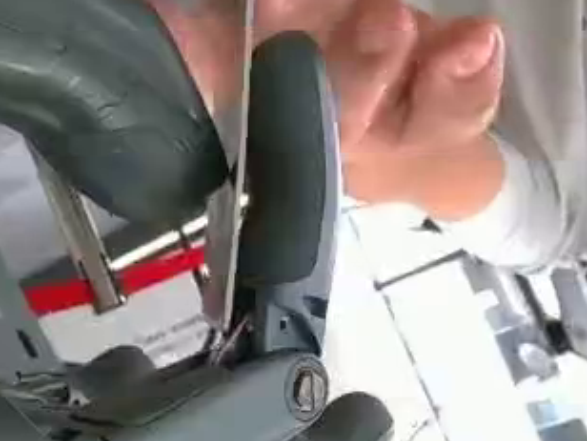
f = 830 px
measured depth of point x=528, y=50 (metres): 0.75
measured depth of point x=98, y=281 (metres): 1.53
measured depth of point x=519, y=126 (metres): 0.76
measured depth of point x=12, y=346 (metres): 1.21
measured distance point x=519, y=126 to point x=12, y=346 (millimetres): 822
